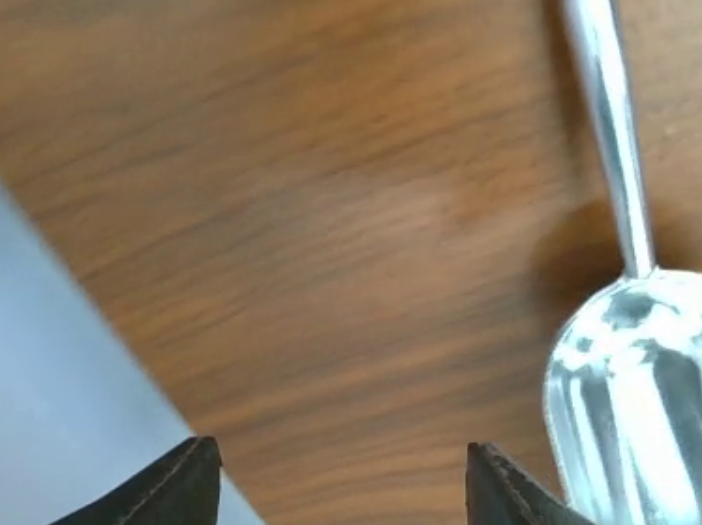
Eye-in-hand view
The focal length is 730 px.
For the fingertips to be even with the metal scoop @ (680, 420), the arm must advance 3.4 centimetres.
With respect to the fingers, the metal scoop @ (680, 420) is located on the right.
